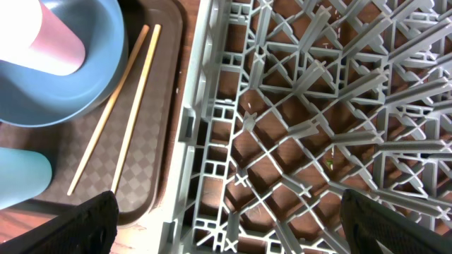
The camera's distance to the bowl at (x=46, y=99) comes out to 11.9 in.
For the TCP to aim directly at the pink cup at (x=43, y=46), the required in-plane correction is 7.4 in left and 1.9 in up.
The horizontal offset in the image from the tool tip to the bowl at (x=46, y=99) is 9.4 in left.
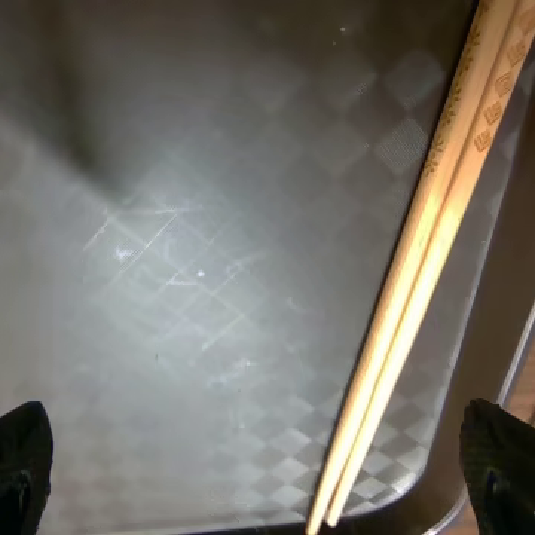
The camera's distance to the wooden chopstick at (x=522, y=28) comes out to 4.5 in.
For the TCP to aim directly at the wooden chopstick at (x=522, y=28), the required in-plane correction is 2.6 in right and 3.0 in up.
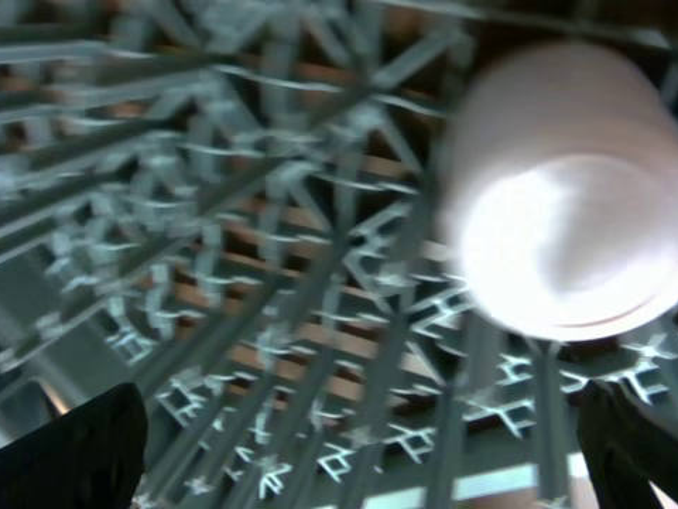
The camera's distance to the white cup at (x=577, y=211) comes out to 4.2 in.
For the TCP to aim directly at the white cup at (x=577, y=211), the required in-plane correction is 2.1 in right and 1.4 in up.
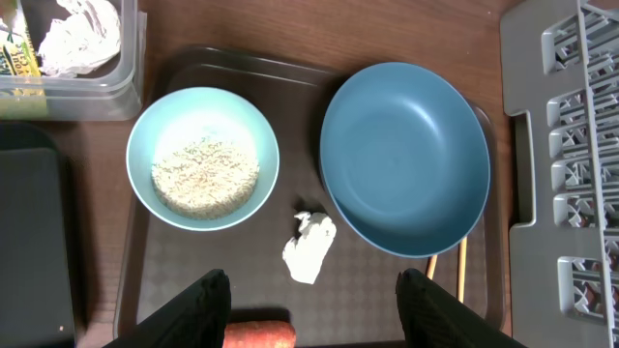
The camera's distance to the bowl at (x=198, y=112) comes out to 11.2 in.
